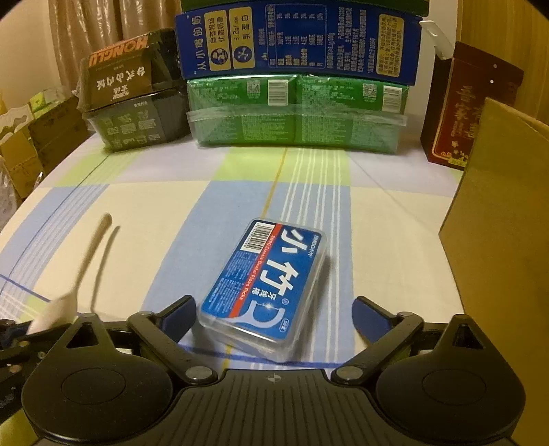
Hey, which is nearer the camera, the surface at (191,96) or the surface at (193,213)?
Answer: Out of the surface at (191,96) and the surface at (193,213), closest to the camera is the surface at (193,213).
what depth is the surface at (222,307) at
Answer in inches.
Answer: The surface at (222,307) lies at roughly 4.8 in from the camera.
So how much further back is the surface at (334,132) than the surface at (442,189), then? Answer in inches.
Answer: Compared with the surface at (442,189), the surface at (334,132) is farther from the lens by 1.6 in.
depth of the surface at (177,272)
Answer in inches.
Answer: The camera is separated from the surface at (177,272) by 6.7 in.
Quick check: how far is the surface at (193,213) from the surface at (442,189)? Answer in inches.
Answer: A straight line from the surface at (193,213) to the surface at (442,189) would be 9.4 in long.
